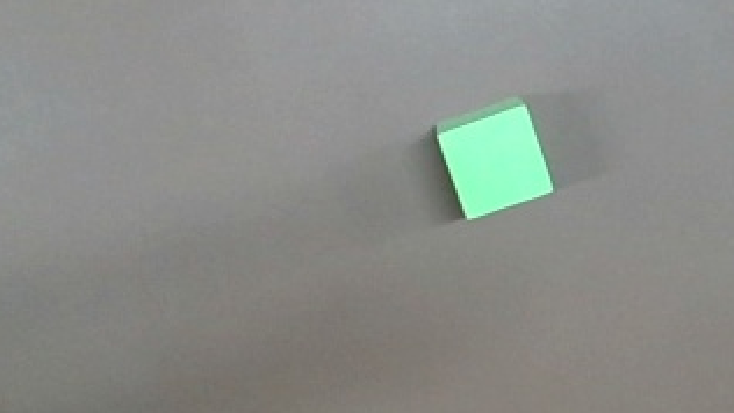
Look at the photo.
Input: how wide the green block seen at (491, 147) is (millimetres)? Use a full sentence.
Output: The real width of the green block seen at (491, 147) is roughly 60mm.
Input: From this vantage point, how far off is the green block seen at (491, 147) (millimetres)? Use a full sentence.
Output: The camera depth at the green block seen at (491, 147) is 586mm.
